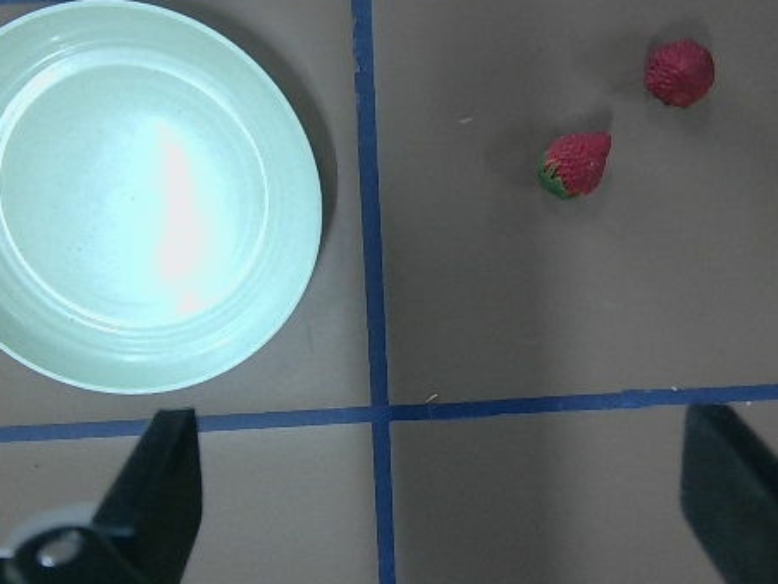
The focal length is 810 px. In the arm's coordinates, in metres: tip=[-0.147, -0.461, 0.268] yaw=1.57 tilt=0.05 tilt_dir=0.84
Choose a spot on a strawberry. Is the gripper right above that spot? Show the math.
Strawberry: at (572, 166)
Where the gripper would land: (396, 178)
Offset right in the picture: about 0.086 m
Offset up in the picture: about 0.009 m
Picture right, in the arm's axes = (cos(yaw), sin(yaw)) = (cos(1.57), sin(1.57)) = (0.001, 1.000)
Picture up, in the arm's axes = (-sin(yaw), cos(yaw)) = (-1.000, 0.001)
Move = offset right * picture right + offset up * picture up = 0.086 * (0.001, 1.000) + 0.009 * (-1.000, 0.001) = (-0.009, 0.086) m
Goal = tip + move = (-0.147, -0.461) + (-0.009, 0.086) = (-0.156, -0.375) m
Distance to move = sqrt((-0.009)^2 + 0.086^2) = 0.086 m
Lined up (within 0.02 m)? 0.086 >= 0.02, so no
